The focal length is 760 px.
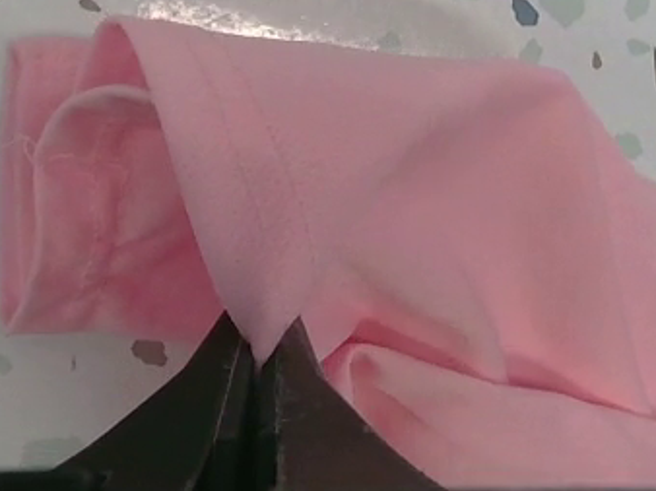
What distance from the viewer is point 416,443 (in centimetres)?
20.1

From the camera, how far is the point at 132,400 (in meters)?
0.20

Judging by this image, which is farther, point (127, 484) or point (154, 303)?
point (154, 303)

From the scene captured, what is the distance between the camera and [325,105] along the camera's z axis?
16.0 cm

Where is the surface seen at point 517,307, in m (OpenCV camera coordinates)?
(0.051, 0.016, 0.207)

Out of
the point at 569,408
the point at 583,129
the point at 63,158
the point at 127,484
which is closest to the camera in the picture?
the point at 127,484

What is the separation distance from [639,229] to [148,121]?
14.5cm

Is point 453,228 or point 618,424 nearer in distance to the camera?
point 453,228

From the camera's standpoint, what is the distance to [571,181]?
0.649 feet

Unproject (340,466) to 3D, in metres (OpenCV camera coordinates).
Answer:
(0.001, 0.022, 0.077)

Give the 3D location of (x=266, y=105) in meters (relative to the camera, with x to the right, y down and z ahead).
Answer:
(-0.013, -0.029, 0.154)

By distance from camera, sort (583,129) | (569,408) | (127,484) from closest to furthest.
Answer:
(127,484)
(583,129)
(569,408)

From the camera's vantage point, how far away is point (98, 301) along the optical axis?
0.19 m

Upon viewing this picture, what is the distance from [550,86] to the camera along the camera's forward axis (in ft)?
0.61

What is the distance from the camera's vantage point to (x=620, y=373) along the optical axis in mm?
220

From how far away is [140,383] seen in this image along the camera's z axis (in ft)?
0.67

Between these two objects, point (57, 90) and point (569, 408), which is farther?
point (569, 408)

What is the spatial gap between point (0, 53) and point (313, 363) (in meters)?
0.12

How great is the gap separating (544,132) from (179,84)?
0.09m

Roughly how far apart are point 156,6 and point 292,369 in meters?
0.12

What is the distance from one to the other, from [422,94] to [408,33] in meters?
0.04

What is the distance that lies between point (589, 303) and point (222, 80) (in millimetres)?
120

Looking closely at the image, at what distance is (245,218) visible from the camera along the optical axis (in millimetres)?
143
